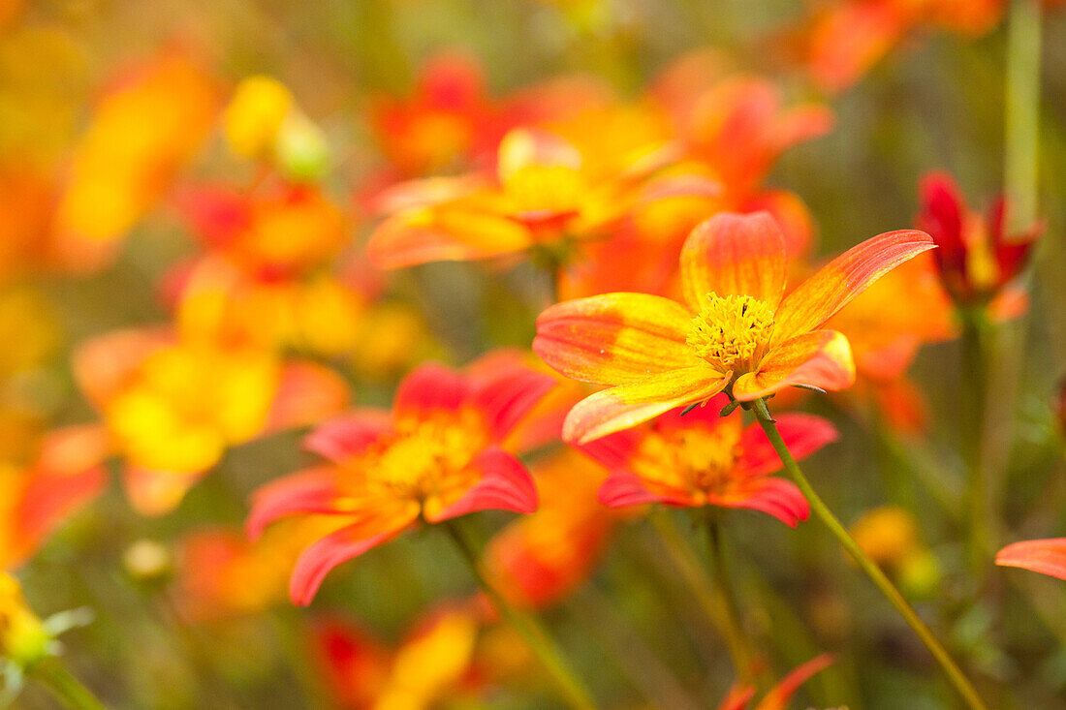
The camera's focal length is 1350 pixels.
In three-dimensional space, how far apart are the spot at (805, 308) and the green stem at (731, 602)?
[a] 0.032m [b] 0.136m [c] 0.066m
a
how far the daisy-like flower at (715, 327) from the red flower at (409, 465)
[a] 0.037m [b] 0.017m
a
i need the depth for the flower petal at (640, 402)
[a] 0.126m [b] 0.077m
a
